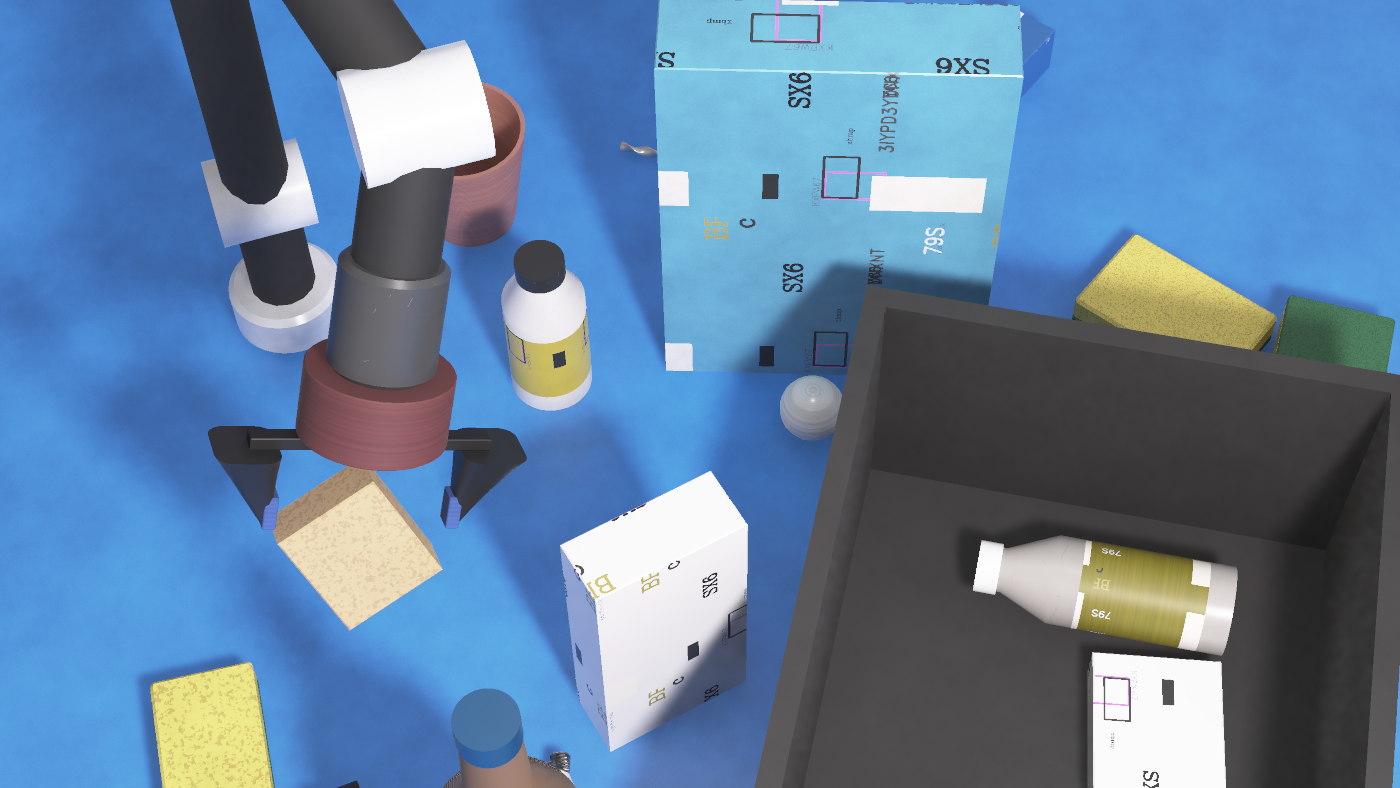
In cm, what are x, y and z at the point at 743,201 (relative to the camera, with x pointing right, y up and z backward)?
(2.5, 10.9, -132.8)

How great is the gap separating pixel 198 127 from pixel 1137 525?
0.683 m

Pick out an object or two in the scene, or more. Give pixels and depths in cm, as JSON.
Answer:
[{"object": "box", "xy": [658, 609], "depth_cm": 122.3}, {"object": "bottle", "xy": [546, 328], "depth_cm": 138.6}]

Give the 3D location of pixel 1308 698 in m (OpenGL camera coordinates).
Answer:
(0.348, -0.174, -1.337)

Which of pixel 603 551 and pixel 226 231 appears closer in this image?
pixel 603 551

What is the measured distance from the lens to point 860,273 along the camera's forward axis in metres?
1.380

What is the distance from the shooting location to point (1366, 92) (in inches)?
62.80

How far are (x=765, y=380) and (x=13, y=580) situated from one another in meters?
0.471

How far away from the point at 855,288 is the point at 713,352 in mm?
110

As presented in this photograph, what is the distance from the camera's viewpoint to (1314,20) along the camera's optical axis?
5.357 ft

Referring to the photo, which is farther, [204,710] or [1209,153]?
[1209,153]

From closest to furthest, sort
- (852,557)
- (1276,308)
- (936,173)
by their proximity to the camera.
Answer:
(936,173), (852,557), (1276,308)

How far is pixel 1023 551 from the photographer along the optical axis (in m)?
1.344

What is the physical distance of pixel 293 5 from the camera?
102.7 centimetres

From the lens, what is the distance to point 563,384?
4.710 ft

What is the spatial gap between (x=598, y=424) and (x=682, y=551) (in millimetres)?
268

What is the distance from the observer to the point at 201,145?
158.0 cm

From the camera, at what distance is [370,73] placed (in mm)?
1008
